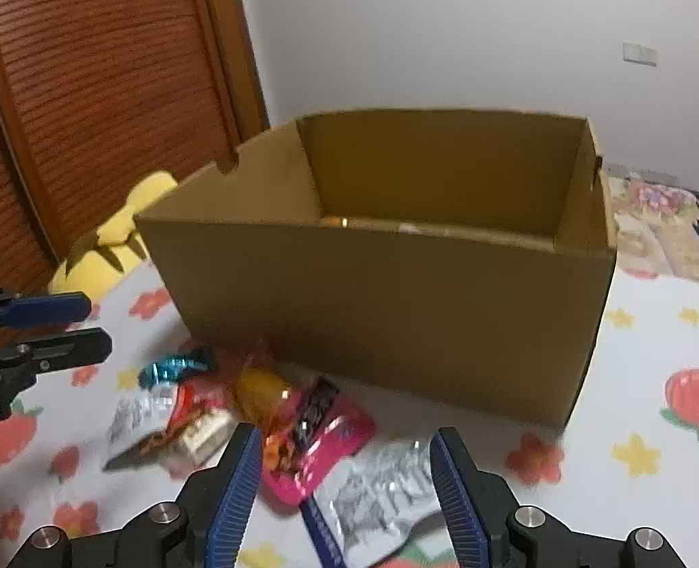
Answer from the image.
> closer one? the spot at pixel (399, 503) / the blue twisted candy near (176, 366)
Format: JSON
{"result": "spot at pixel (399, 503)"}
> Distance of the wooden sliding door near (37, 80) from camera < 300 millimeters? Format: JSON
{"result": false}
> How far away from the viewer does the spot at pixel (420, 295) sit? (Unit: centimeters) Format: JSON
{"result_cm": 19.9}
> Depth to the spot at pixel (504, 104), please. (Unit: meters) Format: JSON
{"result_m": 1.771}
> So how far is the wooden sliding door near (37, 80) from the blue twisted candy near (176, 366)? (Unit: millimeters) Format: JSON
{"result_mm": 815}
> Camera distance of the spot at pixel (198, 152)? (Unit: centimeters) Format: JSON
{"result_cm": 114.0}
